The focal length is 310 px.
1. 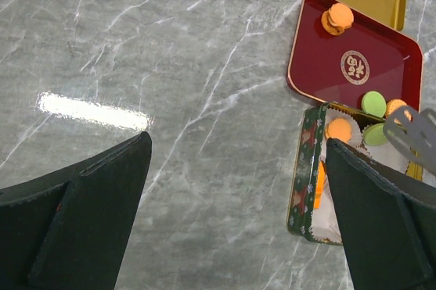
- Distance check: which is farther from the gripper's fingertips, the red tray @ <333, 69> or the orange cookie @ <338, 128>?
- the red tray
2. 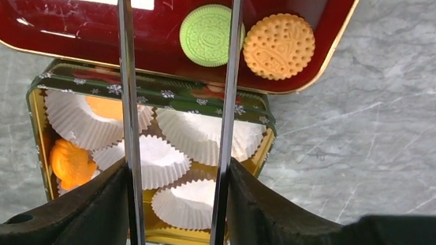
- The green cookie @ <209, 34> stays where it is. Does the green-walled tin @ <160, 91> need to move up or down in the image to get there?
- up
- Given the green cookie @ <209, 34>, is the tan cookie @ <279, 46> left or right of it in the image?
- right
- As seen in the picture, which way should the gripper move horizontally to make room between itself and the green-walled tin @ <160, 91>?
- right
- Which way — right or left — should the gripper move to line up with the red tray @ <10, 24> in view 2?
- left
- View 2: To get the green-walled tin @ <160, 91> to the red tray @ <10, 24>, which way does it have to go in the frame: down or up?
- up
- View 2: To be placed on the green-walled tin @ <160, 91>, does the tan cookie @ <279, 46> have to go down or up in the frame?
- down
